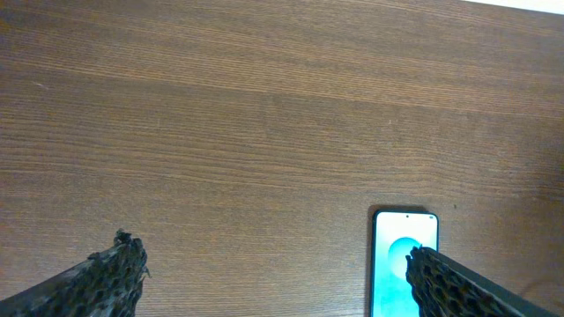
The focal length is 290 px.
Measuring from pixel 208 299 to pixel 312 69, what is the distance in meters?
0.278

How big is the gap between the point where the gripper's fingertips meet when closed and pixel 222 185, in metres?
0.222

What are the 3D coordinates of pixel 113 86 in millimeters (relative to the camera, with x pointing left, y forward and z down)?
(181, 304, -78)

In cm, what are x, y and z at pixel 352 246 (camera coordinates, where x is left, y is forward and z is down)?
(-7.9, 32.0, 9.7)

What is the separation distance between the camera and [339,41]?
344mm

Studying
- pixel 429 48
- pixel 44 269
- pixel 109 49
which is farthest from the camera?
pixel 429 48

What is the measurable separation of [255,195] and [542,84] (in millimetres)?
406

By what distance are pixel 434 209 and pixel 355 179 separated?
0.103 m

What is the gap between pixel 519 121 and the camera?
0.366 m

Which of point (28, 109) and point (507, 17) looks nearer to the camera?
point (28, 109)

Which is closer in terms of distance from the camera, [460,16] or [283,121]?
[283,121]

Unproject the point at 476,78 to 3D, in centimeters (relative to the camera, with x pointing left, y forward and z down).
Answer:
(-24.9, 36.4, -10.3)

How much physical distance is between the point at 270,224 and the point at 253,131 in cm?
10.4

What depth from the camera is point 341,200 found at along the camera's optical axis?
12.75 inches

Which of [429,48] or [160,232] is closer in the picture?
[160,232]

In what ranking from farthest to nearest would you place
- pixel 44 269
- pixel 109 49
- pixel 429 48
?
pixel 429 48 → pixel 109 49 → pixel 44 269

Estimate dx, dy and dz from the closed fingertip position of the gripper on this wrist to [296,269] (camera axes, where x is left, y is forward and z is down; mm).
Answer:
(-16, 214, 86)

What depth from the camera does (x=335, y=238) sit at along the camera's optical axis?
12.53 inches

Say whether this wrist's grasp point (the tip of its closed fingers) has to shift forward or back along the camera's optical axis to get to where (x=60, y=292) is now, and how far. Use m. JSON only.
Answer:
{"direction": "back", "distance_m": 0.031}

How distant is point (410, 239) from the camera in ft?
1.053

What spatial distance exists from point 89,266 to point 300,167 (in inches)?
10.12

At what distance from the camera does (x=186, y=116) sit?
1.020 feet

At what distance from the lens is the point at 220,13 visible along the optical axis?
0.328 metres

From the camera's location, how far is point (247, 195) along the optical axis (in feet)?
1.019

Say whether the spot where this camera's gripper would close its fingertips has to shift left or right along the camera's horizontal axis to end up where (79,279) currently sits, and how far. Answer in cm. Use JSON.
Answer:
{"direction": "left", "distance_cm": 4.9}

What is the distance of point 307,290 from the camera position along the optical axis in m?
0.308

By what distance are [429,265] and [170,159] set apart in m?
0.274
